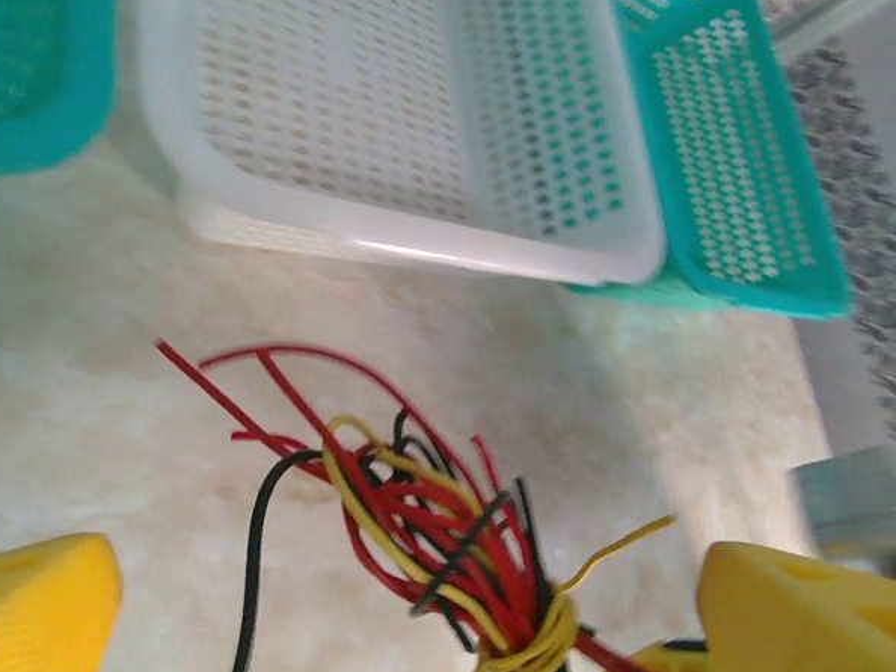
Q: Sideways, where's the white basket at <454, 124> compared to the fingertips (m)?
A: From here, 0.031 meters right.
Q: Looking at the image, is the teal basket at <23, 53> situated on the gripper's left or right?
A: From what I can see, left.
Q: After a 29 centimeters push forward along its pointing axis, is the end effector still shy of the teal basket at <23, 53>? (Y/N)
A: N
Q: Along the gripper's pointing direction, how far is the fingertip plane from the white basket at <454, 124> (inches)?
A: I'd say 14.0 inches.
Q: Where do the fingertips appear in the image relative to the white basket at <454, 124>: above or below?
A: In the image, the fingertips are below the white basket at <454, 124>.
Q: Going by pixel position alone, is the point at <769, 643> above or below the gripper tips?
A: The point at <769, 643> appears below the gripper tips in the image.
